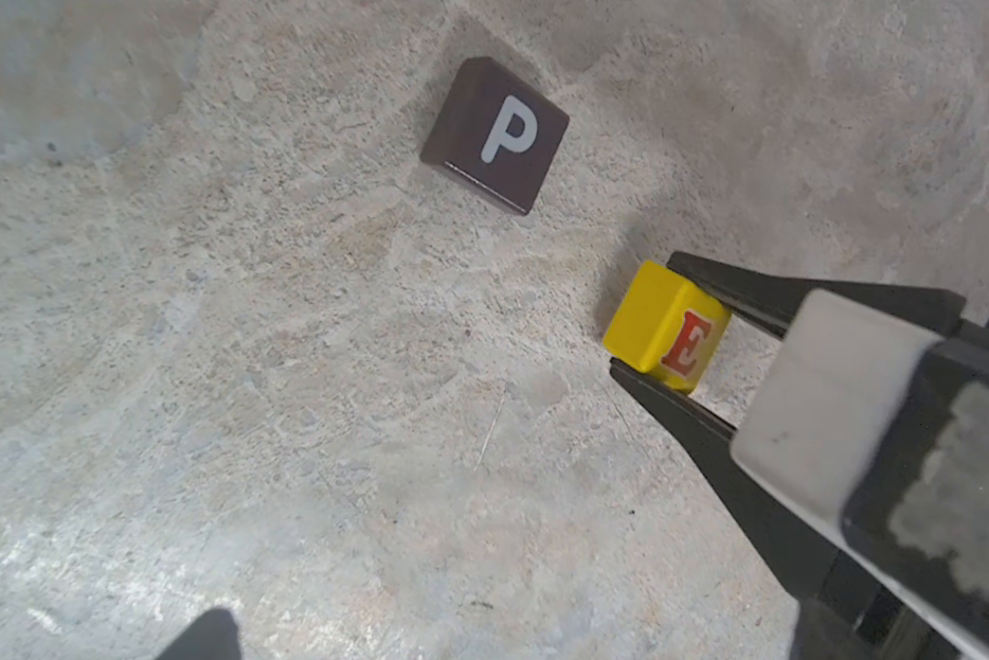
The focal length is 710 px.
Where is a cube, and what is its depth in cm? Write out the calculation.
Location: (667, 328)
Edges: (620, 302), (712, 352)
Apparent size = sqrt((712 - 620)^2 + (352 - 302)^2) = 105 px
Real size ≈ 3.1 cm
Depth = focal length * real size / apparent size = 710 * 3.1 / 105 = 21.0 cm
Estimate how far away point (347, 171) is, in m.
0.18
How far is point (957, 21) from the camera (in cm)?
30.7
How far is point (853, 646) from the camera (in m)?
0.08
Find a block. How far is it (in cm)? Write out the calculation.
Location: (498, 129)
Edges: (442, 107), (553, 157)
Apparent size = sqrt((553 - 442)^2 + (157 - 107)^2) = 122 px
Real size ≈ 3.2 cm
Depth = focal length * real size / apparent size = 710 * 3.2 / 122 = 18.6 cm
